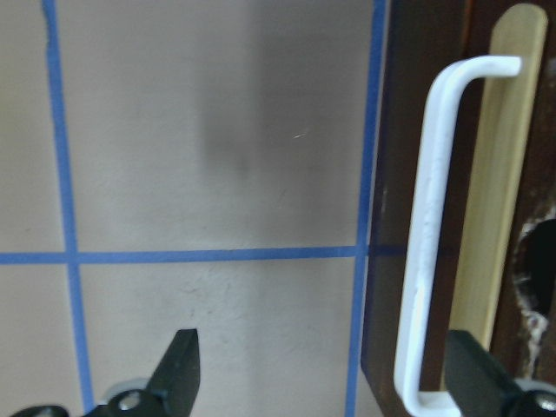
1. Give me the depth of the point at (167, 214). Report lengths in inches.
12.9
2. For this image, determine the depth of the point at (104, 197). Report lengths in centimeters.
32.1
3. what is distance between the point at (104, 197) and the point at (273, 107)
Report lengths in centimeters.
15.2
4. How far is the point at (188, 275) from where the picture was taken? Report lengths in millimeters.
342
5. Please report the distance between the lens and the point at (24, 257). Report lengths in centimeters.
32.8
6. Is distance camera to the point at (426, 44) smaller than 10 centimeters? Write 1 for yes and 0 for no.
0
